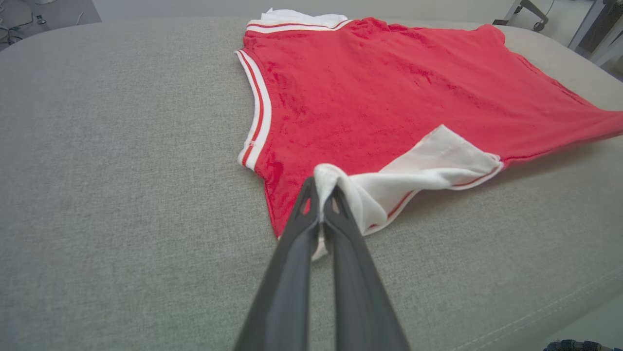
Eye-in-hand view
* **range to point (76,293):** 5.2 inches
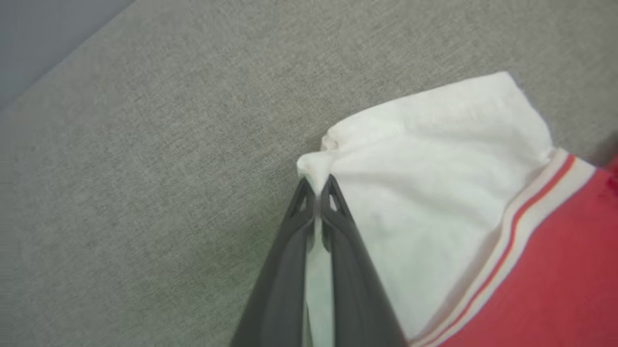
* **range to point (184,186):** 4.6 inches
